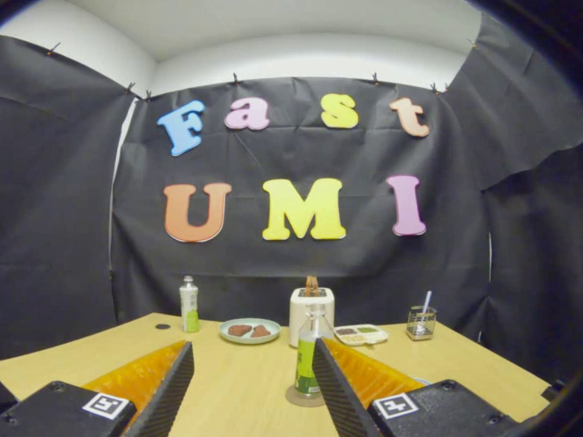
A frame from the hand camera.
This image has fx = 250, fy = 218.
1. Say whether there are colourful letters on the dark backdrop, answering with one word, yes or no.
Yes
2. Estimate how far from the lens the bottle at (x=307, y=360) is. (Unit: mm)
352 mm
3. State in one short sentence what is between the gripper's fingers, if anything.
A clear bottle with a green label is between the gripper's fingers.
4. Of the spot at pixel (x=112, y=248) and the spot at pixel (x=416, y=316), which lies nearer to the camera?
the spot at pixel (x=416, y=316)
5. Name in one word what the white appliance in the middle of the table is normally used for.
Toasting
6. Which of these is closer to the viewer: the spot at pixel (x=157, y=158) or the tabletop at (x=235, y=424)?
the tabletop at (x=235, y=424)
